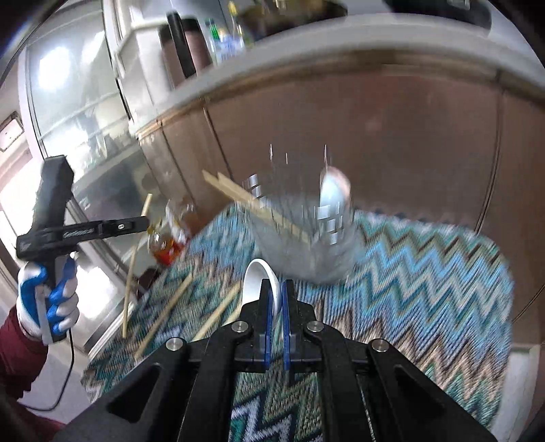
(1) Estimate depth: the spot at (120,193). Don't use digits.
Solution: One hundred sixty-three centimetres
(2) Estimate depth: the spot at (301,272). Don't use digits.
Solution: Twenty-eight centimetres
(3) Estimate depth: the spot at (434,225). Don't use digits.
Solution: Twenty-nine centimetres
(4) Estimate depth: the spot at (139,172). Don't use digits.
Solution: One hundred seventy-nine centimetres
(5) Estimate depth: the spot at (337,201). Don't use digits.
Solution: Nineteen centimetres
